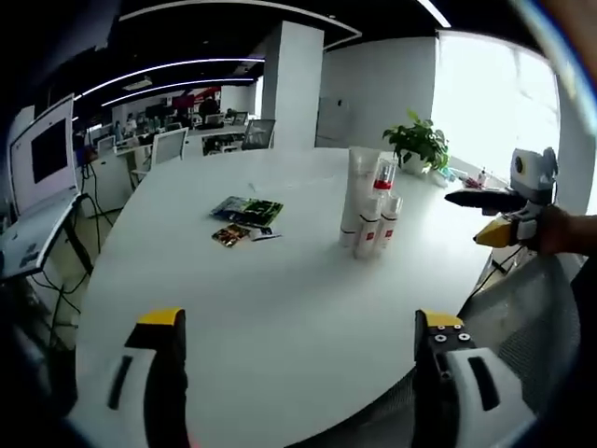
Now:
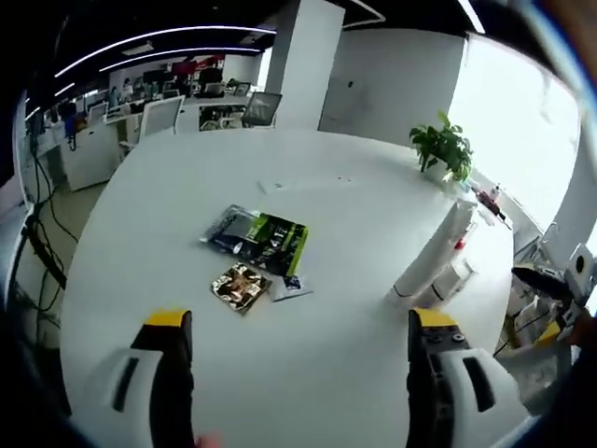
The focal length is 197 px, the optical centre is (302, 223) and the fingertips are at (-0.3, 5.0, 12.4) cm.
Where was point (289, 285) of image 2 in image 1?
[264, 232]
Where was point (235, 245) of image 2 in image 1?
[230, 215]
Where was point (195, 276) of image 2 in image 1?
[201, 234]
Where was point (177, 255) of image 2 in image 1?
[189, 227]
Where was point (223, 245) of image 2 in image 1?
[223, 215]
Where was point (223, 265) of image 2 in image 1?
[221, 225]
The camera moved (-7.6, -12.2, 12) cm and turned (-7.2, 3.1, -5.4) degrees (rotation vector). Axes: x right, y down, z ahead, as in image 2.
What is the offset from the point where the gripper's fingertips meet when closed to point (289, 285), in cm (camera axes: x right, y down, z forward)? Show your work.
In image 1: (264, 232)
Lens distortion: small
With the camera's turn undone = (264, 232) rotated by (7.2, -3.1, 5.4) degrees = (253, 203)
Parallax in y = 203 - 285 = -82 px
Pixels from centre = 203 - 223 = -20 px
Depth = (focal length * move down - pixels from centre * move ahead) / parallax = (197 * (-12.2) - (-20) * 12) / (-82) = (-2403.4 - (-240)) / (-82) = -2163.4 / (-82) = 26.4 cm
Right of the camera ~ -1.7 cm
Down from the camera ~ 8.5 cm
From the fingertips = (right, down, depth) - fingertips = (-1.7, 8.5, 26.4) - (-0.3, 5.0, 12.4) = (-1.4, 3.5, 14.0) cm
Would closing now pinch that exact spot? no
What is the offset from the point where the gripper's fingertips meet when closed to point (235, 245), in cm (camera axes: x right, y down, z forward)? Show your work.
In image 1: (230, 215)
Lens distortion: small
With the camera's turn undone = (230, 215) rotated by (7.2, -3.1, 5.4) degrees = (219, 182)
Parallax in y = 182 - 245 = -63 px
Pixels from centre = 182 - 223 = -41 px
Depth = (focal length * move down - pixels from centre * move ahead) / parallax = (197 * (-12.2) - (-41) * 12) / (-63) = (-2403.4 - (-492)) / (-63) = -1911.4 / (-63) = 30.3 cm
Right of the camera ~ -10.8 cm
Down from the camera ~ 3.5 cm
From the fingertips = (right, down, depth) - fingertips = (-10.8, 3.5, 30.3) - (-0.3, 5.0, 12.4) = (-10.5, -1.5, 17.9) cm
Would closing now pinch that exact spot? no
